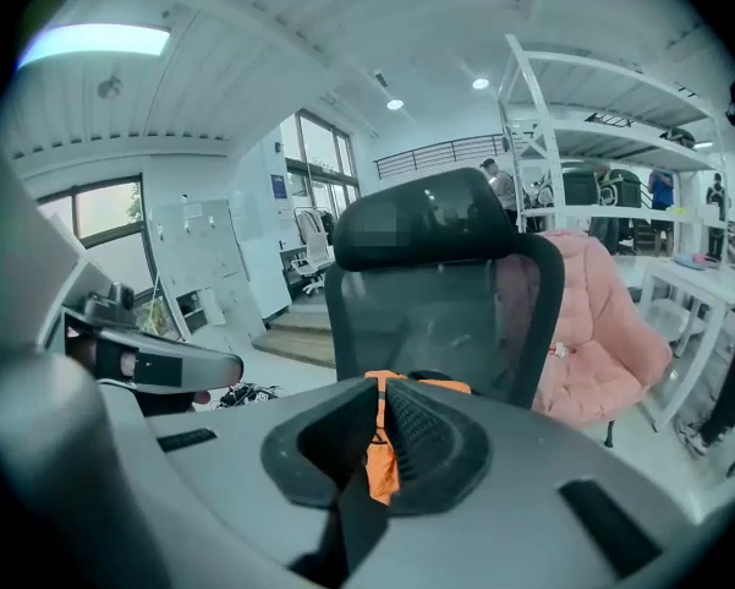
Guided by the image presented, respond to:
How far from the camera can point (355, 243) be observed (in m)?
0.39

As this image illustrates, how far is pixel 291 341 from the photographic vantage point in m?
1.98

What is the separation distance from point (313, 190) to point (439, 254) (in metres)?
4.56

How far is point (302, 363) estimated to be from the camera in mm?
1764

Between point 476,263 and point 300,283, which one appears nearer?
point 476,263

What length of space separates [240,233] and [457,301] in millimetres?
2653

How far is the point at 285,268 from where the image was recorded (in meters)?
2.77

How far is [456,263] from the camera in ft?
1.09

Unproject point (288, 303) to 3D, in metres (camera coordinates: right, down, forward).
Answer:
(-1.171, 0.131, 2.637)

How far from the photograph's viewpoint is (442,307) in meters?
0.36

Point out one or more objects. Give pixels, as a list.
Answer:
- bag [383, 470]

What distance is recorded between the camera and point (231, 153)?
1954 mm

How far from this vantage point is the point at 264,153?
2.52 meters

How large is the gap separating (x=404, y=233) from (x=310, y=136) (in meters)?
5.27

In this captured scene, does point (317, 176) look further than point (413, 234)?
Yes

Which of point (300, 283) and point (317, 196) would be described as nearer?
point (300, 283)

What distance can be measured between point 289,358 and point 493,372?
6.390 feet

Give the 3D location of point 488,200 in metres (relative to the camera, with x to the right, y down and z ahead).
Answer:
(0.181, -0.142, 0.226)
